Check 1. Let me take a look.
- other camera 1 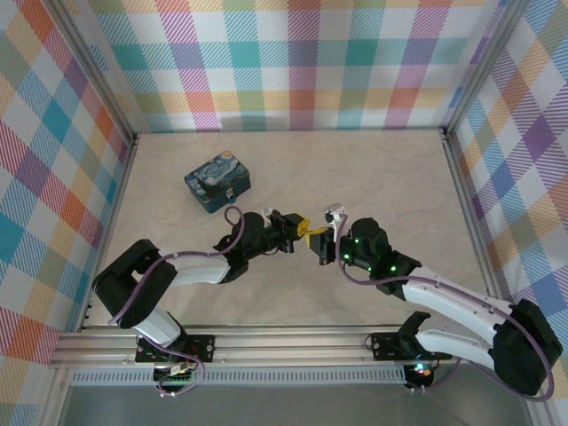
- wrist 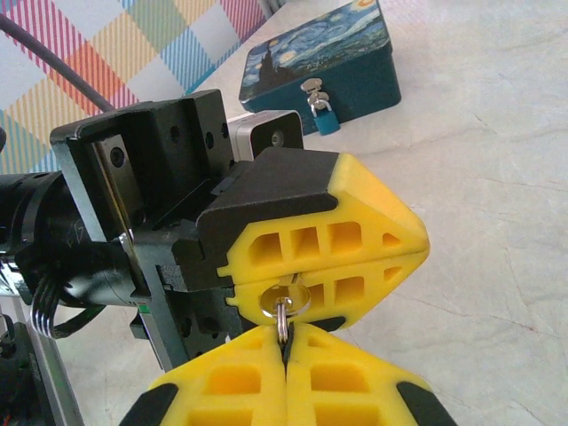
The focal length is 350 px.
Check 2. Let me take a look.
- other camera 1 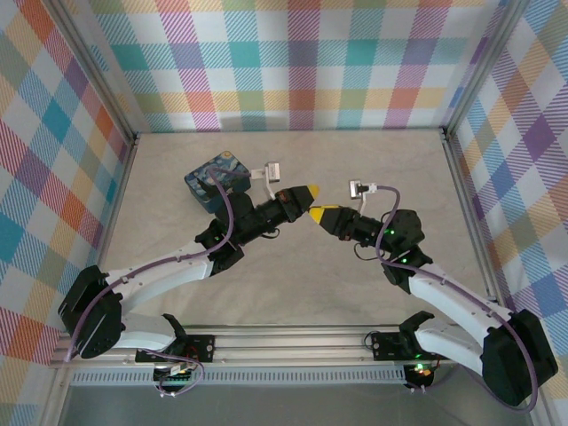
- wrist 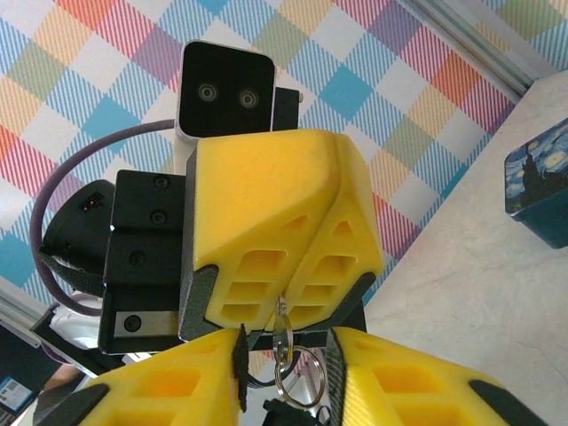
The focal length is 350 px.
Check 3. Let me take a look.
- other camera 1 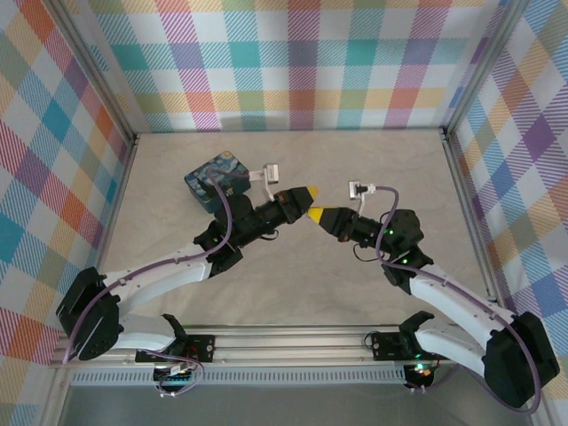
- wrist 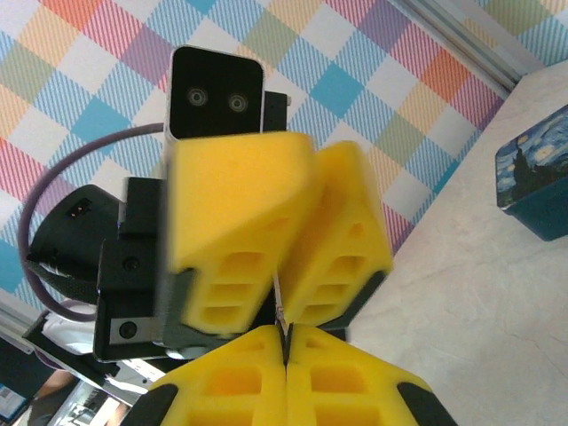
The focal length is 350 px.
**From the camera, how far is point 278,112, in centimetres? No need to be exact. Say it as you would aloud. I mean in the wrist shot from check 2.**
Seventeen centimetres.

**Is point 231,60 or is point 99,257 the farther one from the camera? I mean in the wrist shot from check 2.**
Point 99,257.

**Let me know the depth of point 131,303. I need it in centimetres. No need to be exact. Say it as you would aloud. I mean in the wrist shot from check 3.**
Thirteen centimetres.

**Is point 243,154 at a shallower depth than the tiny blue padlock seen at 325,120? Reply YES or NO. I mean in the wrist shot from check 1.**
YES.

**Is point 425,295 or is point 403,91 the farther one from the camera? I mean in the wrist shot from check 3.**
Point 403,91.

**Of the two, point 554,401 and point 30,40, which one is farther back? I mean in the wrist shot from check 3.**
Point 30,40.

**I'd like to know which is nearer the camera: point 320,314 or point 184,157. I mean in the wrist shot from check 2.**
Point 320,314.

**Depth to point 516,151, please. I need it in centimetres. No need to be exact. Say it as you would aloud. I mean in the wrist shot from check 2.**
Forty-seven centimetres.

